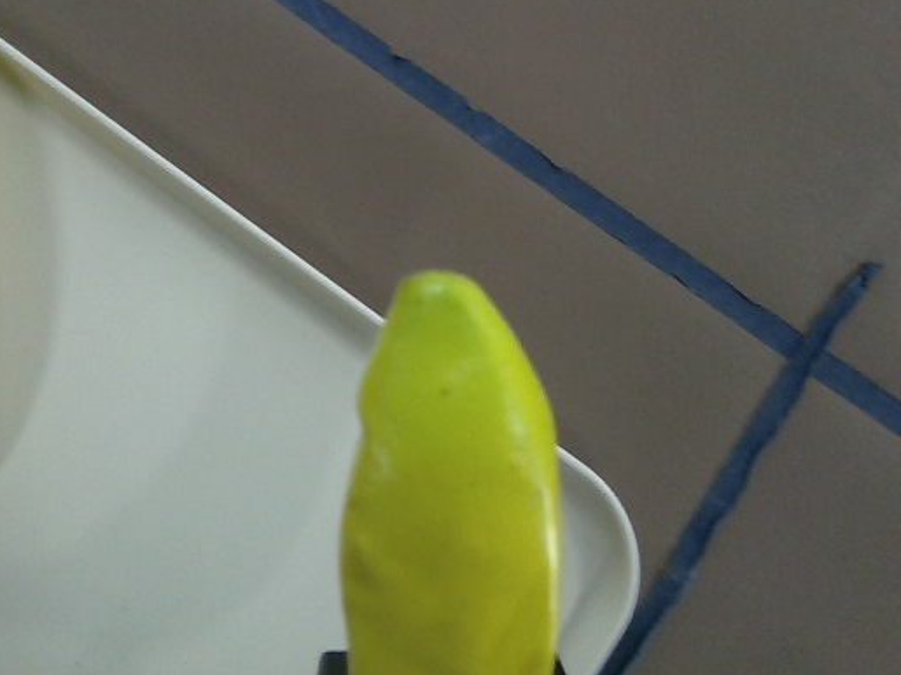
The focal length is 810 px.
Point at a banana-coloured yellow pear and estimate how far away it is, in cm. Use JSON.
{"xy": [450, 542], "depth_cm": 14.2}
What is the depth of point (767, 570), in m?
0.248
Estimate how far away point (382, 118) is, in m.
0.266
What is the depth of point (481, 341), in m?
0.174
